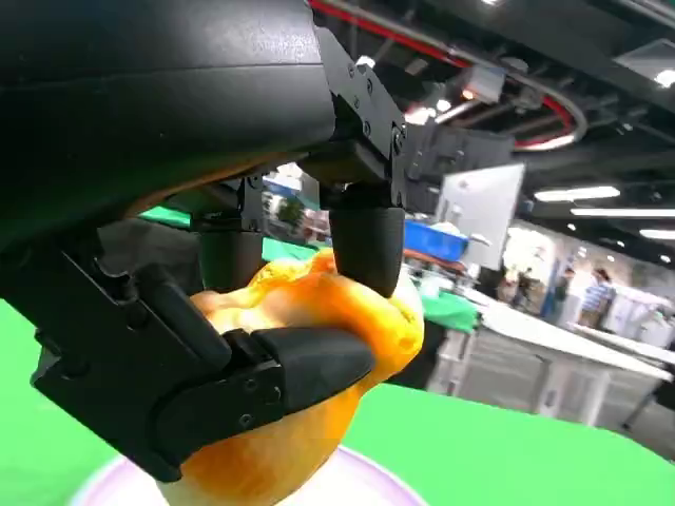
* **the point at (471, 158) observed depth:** 2.46 m
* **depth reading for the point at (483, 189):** 1.58 m
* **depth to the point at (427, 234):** 1.17 m
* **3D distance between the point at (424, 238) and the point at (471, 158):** 1.49 m
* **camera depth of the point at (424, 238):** 1.17 m
